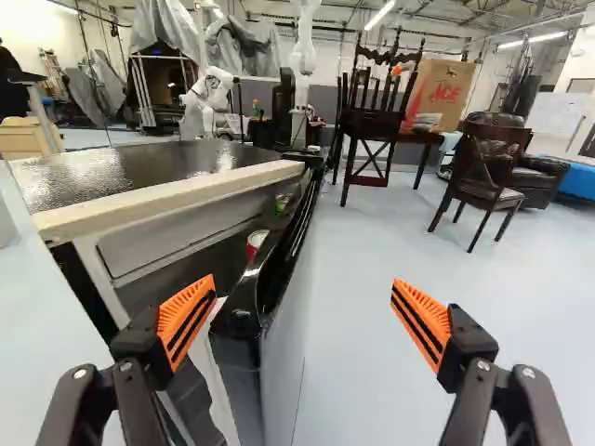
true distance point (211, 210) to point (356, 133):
1.84 metres
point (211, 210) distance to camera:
0.45 metres
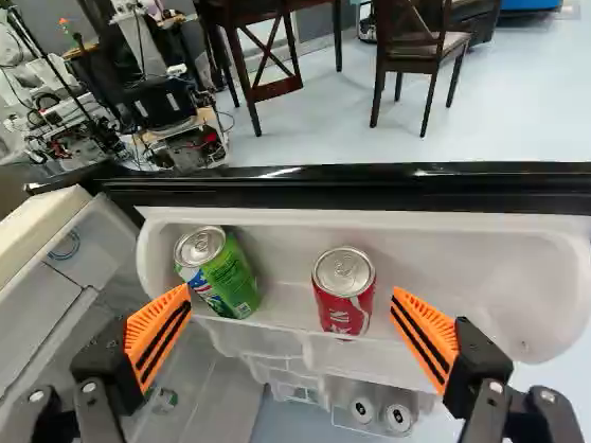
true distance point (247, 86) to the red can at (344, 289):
1.85 metres
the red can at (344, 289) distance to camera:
0.21 metres
